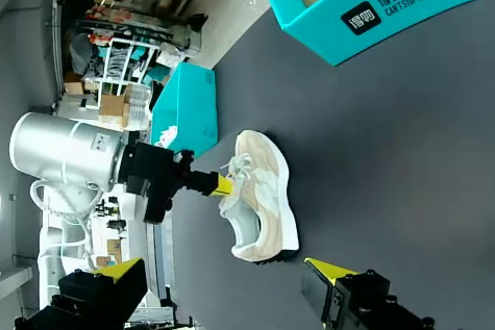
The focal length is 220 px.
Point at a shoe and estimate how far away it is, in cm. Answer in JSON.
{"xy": [257, 211], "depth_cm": 38.2}
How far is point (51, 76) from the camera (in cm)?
318.4
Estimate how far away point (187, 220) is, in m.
0.870
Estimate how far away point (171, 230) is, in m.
1.039
